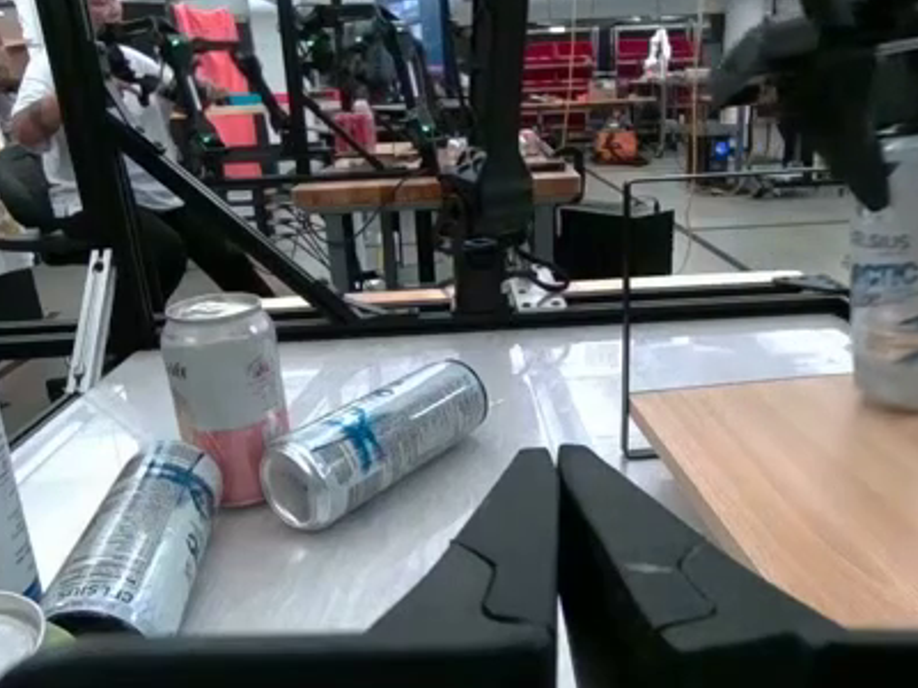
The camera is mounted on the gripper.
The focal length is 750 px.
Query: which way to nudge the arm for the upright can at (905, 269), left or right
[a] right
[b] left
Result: [a] right
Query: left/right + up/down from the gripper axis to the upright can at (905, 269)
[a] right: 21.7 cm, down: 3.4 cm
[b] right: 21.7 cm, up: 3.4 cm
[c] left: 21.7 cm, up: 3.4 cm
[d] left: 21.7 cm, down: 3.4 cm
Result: [a] right: 21.7 cm, down: 3.4 cm
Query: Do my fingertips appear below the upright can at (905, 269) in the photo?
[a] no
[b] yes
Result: [b] yes
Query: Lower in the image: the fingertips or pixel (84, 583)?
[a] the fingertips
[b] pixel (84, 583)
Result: [b] pixel (84, 583)
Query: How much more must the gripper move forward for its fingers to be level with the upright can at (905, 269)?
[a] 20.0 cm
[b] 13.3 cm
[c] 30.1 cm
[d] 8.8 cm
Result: [c] 30.1 cm
